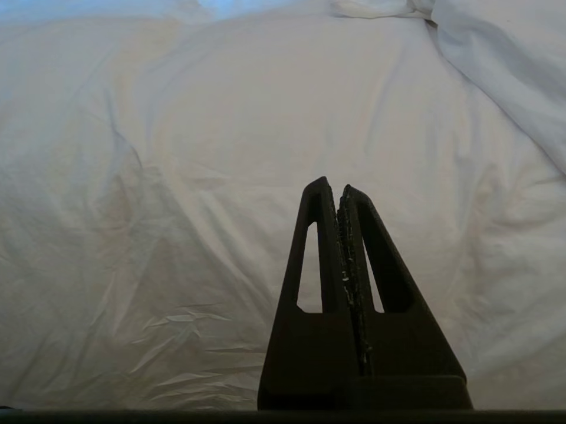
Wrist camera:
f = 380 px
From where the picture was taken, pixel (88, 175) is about 35.4 cm away.
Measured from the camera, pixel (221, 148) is 34.1 cm away.
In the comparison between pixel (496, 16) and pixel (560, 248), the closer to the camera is pixel (560, 248).
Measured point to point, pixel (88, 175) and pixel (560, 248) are 40.5 cm apart.
